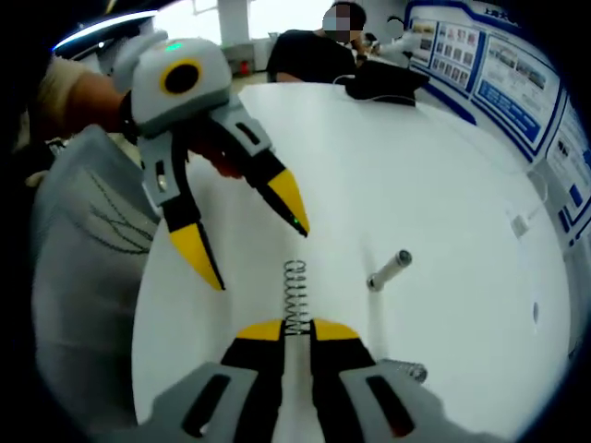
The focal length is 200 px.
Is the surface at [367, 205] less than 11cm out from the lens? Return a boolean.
false
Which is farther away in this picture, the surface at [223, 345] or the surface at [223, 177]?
It would be the surface at [223, 177].
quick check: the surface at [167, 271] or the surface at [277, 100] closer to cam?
The surface at [167, 271], by the look of it.
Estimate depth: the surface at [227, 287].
Around 15.9cm.
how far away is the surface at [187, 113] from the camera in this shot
It's roughly 11.1cm from the lens.
